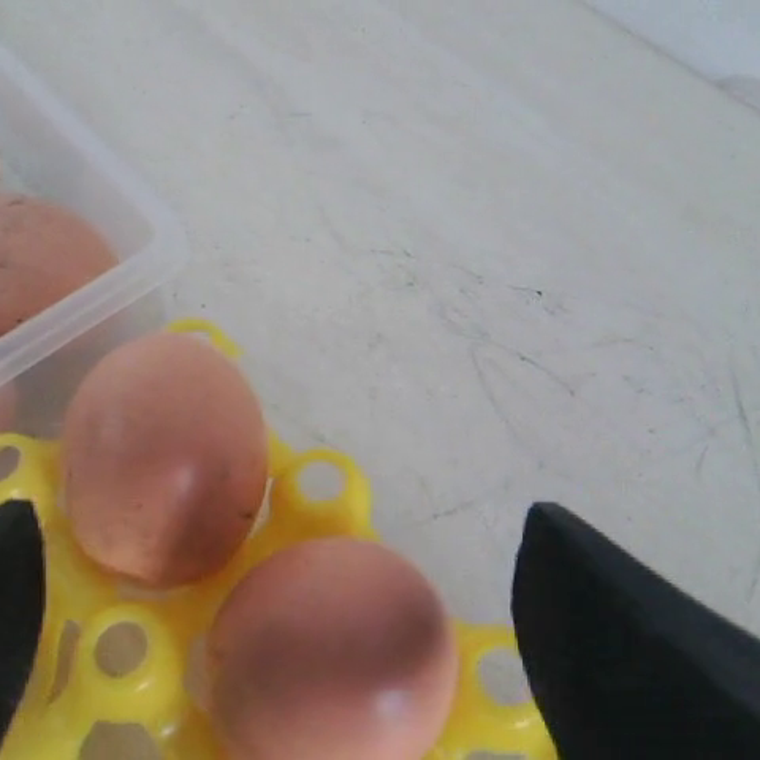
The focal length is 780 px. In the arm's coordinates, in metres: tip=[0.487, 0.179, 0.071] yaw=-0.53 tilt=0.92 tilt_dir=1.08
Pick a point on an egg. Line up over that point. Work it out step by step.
Egg: pixel (331, 649)
Going straight down, the gripper lands at: (287, 571)
Gap right in the image ≈ 0.007 m
Gap up in the image ≈ -0.012 m
Image right, in the arm's axes = (cos(yaw), sin(yaw)) = (cos(-0.53), sin(-0.53)) = (0.863, -0.506)
Image up, in the arm's axes = (-sin(yaw), cos(yaw)) = (0.506, 0.863)
Move = gap right · image right + gap up · image up = 0.007 · (0.863, -0.506) + (-0.012) · (0.506, 0.863) = (0.000, -0.014) m
Goal = tip + move = (0.487, 0.179) + (0.000, -0.014) = (0.487, 0.165) m
Distance to move = √(0.000² + (-0.014)²) = 0.014 m
Lined up before moving (within 0.02 m)? 0.014 < 0.02, so yes
